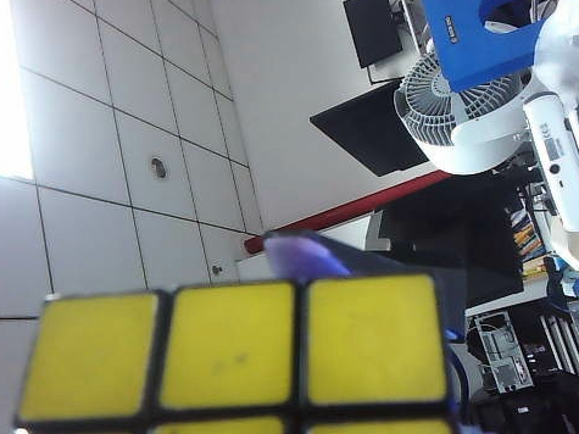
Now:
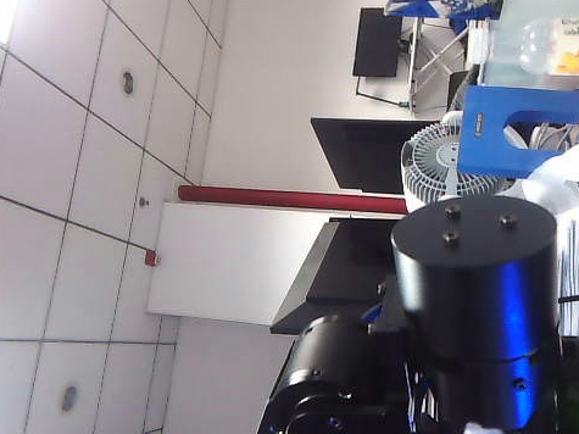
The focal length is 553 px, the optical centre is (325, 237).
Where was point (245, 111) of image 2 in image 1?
[276, 147]
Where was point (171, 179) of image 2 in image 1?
[235, 239]
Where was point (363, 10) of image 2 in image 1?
[346, 3]
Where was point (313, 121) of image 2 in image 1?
[313, 119]
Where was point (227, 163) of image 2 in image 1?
[279, 203]
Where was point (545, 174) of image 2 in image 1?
[549, 47]
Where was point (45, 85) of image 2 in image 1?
[84, 201]
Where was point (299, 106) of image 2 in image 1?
hidden
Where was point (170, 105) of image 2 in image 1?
[205, 172]
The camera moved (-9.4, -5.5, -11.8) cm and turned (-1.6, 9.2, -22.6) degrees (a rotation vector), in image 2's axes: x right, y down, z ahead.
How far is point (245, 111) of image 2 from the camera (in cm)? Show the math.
In image 1: (276, 147)
Lens distortion: small
With the camera's turn undone = (276, 147) rotated by (1.6, -9.2, 22.6) degrees = (229, 99)
Disparity in x = 229 - 245 = -16 px
Pixels from centre = 229 - 325 = -96 px
Depth = (focal length * move right - pixels from centre * move ahead) / disparity = (553 * (-9.4) - (-96) * (-11.8)) / (-16) = (-5198.2 - 1132.8) / (-16) = -6331 / (-16) = 395.7 cm
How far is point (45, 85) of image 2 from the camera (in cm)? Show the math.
In image 1: (84, 201)
Lens distortion: small
With the camera's turn undone = (84, 201) rotated by (1.6, -9.2, 22.6) degrees = (10, 66)
Disparity in x = 10 - 45 = -35 px
Pixels from centre = 10 - 325 = -315 px
Depth = (focal length * move right - pixels from centre * move ahead) / disparity = (553 * (-9.4) - (-315) * (-11.8)) / (-35) = (-5198.2 - 3717) / (-35) = -8915.2 / (-35) = 254.7 cm
